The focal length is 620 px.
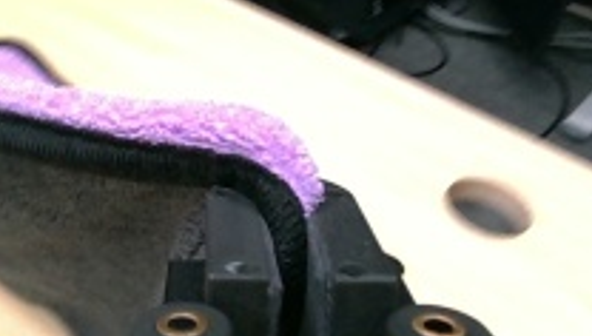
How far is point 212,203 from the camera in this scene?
92 mm

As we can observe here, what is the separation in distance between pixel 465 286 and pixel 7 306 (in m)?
0.228

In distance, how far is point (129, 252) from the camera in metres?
0.140

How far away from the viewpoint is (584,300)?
13.25 inches

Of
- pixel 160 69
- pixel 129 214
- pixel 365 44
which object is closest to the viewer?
pixel 129 214

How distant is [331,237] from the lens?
0.279 ft

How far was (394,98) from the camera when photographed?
452 millimetres

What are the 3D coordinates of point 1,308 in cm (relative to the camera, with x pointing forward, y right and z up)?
(26.9, -13.6, -6.5)

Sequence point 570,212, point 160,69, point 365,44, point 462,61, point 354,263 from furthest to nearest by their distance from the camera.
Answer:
1. point 462,61
2. point 365,44
3. point 160,69
4. point 570,212
5. point 354,263

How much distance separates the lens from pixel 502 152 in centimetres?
42.3

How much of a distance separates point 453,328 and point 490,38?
2182 millimetres

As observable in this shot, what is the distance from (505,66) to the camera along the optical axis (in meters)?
1.989

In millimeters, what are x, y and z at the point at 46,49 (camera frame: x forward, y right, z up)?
(436, -183, 87)

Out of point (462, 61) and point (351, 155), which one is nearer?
point (351, 155)

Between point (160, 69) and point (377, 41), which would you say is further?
point (377, 41)

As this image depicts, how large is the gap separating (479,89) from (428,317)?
1.892 meters

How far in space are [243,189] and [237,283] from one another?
0.024 m

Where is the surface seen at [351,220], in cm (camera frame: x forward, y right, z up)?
(9.1, 0.8, -0.8)

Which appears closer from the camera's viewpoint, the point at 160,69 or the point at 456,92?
the point at 160,69

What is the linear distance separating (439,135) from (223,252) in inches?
14.35

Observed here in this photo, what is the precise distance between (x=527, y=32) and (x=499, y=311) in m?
1.597

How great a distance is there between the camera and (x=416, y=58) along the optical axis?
1.937 metres

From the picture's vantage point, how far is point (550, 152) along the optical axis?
431mm
